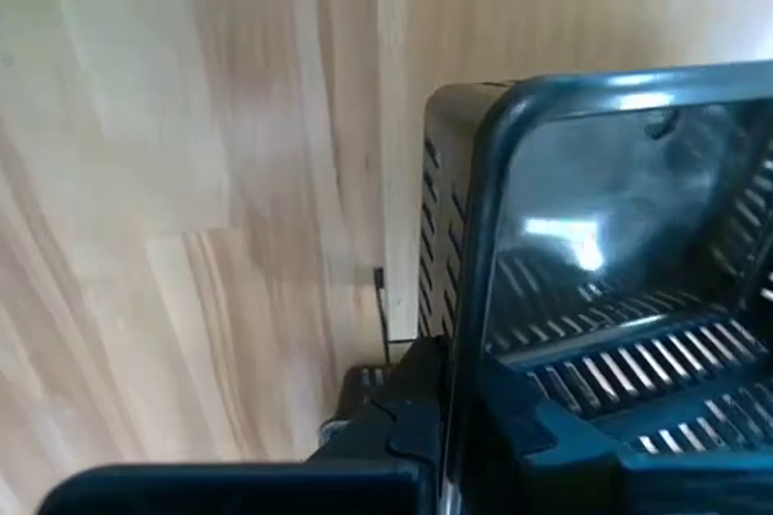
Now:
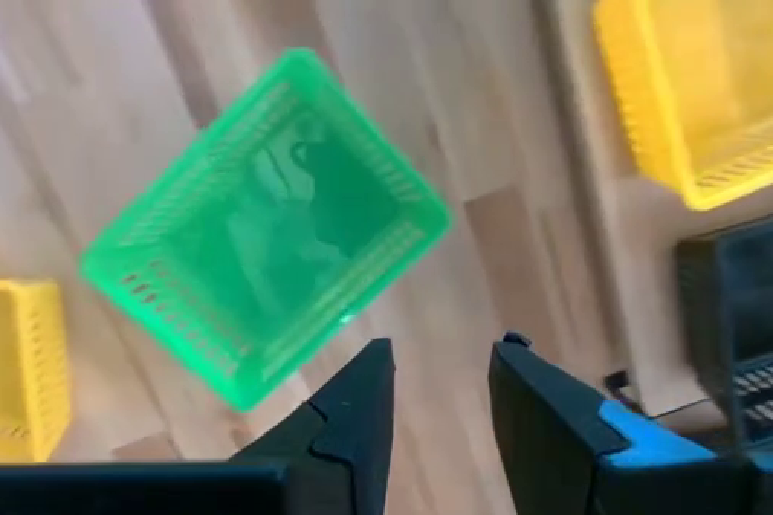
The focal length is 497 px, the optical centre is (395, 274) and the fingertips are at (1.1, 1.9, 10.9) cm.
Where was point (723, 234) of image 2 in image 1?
[523, 88]
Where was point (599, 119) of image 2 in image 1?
out of view
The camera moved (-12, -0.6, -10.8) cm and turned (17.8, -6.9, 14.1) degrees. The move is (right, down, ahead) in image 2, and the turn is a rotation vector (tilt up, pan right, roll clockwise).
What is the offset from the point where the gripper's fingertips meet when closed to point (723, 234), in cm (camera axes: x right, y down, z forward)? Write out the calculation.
In image 1: (523, 88)
Lens distortion: small
With the camera's turn undone = (523, 88) rotated by (-17.8, 6.9, -14.1) degrees = (548, 215)
Shift in x = 548 − 723 = -175 px
Pixels from centre = 548 − 395 = 153 px
Depth = (focal length × move right − pixels from centre × move ahead) / shift = (497 × (-12) − 153 × (-10.8)) / (-175) = (-5964 − (-1652.4)) / (-175) = -4311.6 / (-175) = 24.6 cm
Right of the camera ≈ 16.4 cm
Down from the camera ≈ -2.0 cm
Offset = (right, down, depth) − fingertips = (16.4, -2.0, 24.6) − (1.1, 1.9, 10.9) = (15.3, -3.9, 13.7) cm
Between the fingers? no
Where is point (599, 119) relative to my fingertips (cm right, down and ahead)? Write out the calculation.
In image 1: out of view, so can't triangulate
Estimated depth ≈ 26.0 cm
Right of the camera = (x − centre x) × depth / focal length = (599 − 395) × 26.0 / 497 = 10.7 cm
Down from the camera = (y − centre y) × depth / focal length = (119 − 274) × 26.0 / 497 = -8.1 cm
Offset = (right, down, depth) − fingertips = (10.7, -8.1, 26.0) − (1.1, 1.9, 10.9) = (9.6, -10.0, 15.1) cm
Between the fingers? no
